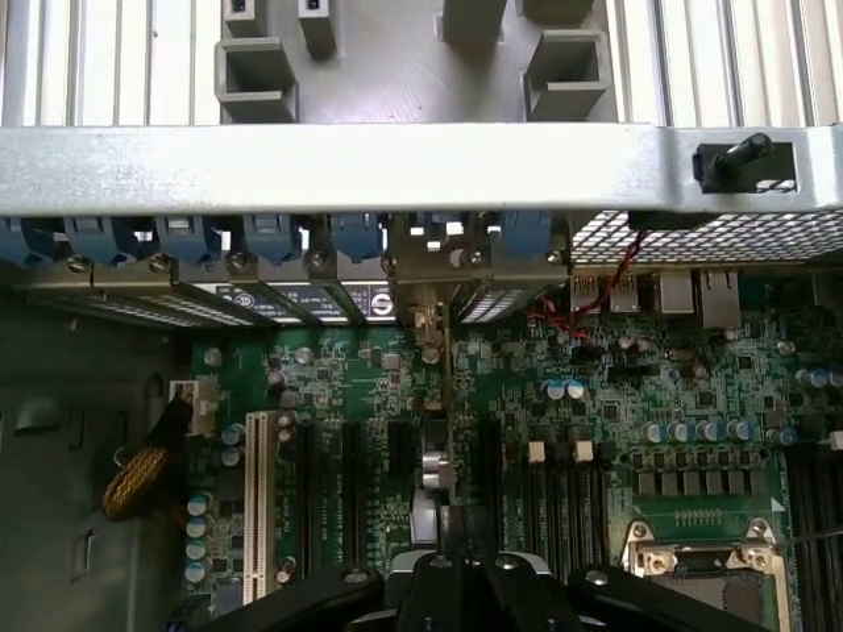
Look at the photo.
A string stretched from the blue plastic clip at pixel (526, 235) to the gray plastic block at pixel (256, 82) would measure 0.190 m.
